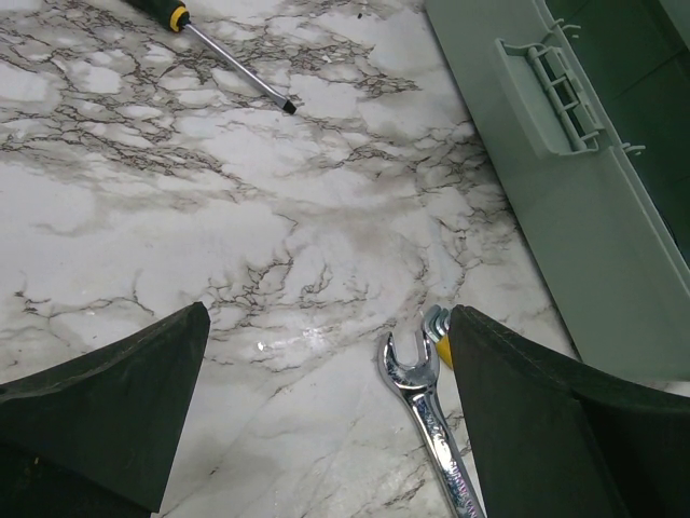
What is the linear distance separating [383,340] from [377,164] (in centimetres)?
14.0

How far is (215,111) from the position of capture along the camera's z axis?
0.294 metres

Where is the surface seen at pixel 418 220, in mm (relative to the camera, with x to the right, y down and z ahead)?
(55, -34, 330)

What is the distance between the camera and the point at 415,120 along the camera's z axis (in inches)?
14.50

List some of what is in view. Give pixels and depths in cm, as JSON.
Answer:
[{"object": "steel wrench", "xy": [426, 416], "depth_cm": 27.0}]

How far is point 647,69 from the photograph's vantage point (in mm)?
414

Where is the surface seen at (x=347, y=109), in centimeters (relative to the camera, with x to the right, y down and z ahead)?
(0.0, -12.5, 34.2)

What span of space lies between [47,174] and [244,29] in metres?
0.185

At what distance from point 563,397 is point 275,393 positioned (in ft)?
0.646

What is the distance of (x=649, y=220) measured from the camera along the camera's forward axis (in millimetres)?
259

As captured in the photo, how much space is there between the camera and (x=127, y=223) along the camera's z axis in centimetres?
24.6

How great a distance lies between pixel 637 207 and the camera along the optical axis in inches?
10.38

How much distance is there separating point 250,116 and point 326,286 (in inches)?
5.36

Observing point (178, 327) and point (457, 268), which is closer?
point (178, 327)

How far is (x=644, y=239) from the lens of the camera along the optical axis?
0.868 ft

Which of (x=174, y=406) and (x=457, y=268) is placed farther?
(x=457, y=268)

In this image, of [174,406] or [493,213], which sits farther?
[493,213]

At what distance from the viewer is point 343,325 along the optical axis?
276 mm
